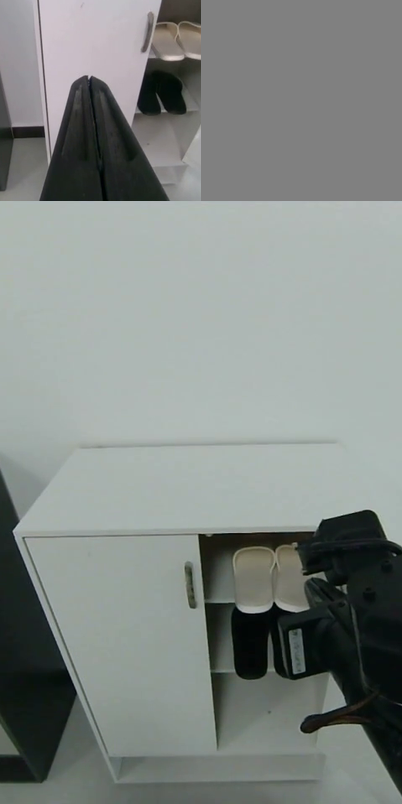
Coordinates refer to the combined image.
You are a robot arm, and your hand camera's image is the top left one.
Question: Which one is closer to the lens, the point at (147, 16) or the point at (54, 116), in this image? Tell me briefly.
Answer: Pretty sure it's the point at (147, 16).

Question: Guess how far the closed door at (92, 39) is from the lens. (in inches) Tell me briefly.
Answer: Looks like 19.8 in.

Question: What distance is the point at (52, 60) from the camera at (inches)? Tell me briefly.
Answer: That's 20.5 in.

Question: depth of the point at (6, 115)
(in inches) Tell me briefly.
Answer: It's roughly 35.6 in from the lens.

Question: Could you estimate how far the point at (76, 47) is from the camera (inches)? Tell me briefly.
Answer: Maybe 20.1 in.

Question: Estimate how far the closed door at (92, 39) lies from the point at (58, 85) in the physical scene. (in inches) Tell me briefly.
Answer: About 5.3 in, straight-line.

